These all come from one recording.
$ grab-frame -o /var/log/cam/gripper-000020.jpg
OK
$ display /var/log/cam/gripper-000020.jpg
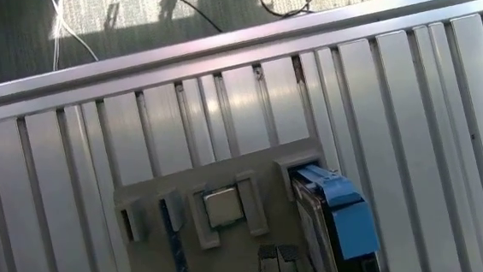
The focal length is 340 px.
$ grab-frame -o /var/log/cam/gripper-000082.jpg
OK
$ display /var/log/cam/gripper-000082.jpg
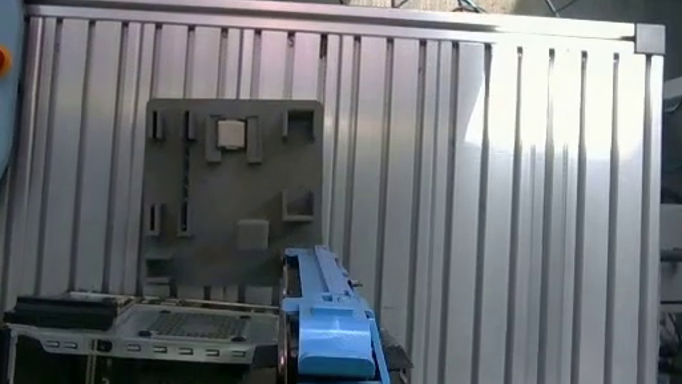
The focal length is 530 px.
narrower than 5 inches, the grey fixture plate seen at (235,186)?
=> No
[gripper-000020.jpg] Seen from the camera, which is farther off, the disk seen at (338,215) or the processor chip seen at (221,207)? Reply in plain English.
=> My answer is the processor chip.
